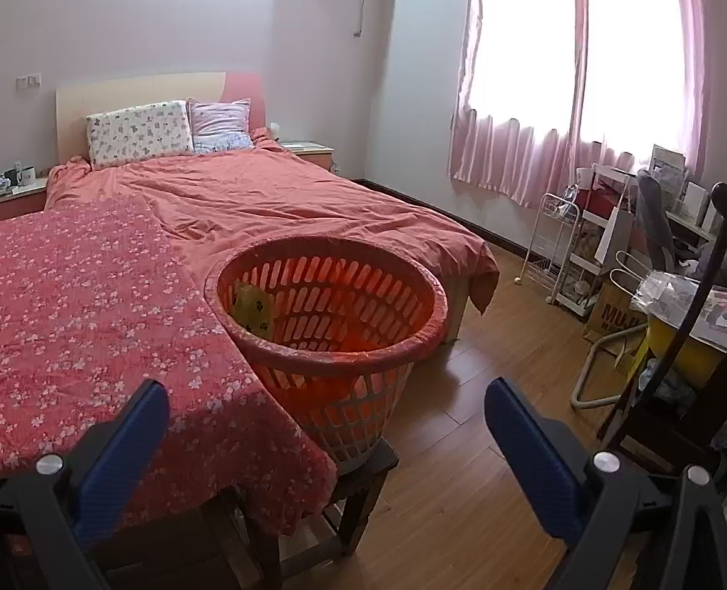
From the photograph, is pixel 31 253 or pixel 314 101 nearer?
pixel 31 253

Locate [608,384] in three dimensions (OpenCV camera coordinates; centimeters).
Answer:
(108.0, 39.8, 141.2)

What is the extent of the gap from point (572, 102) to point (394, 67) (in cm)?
165.2

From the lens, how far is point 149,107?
1935 millimetres

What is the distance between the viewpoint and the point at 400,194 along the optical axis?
129.23 inches

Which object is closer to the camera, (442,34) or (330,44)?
(442,34)

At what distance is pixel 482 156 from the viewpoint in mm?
2540

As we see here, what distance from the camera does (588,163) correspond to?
1933mm

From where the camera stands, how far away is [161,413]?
0.101m

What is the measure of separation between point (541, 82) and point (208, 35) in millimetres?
2275

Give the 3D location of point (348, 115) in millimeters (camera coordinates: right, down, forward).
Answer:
(-111, -1587, 3155)

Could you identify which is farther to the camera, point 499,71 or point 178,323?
point 499,71

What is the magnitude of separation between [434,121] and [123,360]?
3.000 m

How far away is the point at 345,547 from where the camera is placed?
0.777 metres

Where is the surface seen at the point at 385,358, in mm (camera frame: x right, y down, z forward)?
(20, 56, 342)

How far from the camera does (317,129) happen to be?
9.952ft

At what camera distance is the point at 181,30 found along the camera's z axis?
6.392ft

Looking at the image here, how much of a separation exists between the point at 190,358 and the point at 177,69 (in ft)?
8.681

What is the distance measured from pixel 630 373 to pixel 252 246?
172.6 centimetres

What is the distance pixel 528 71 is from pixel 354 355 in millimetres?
2522

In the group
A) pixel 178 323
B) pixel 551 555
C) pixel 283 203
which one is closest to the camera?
pixel 178 323

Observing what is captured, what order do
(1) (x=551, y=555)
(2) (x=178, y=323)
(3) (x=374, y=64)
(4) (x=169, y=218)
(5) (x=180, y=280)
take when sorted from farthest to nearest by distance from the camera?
(3) (x=374, y=64)
(4) (x=169, y=218)
(1) (x=551, y=555)
(5) (x=180, y=280)
(2) (x=178, y=323)

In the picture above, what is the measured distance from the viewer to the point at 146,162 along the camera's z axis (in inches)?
75.40
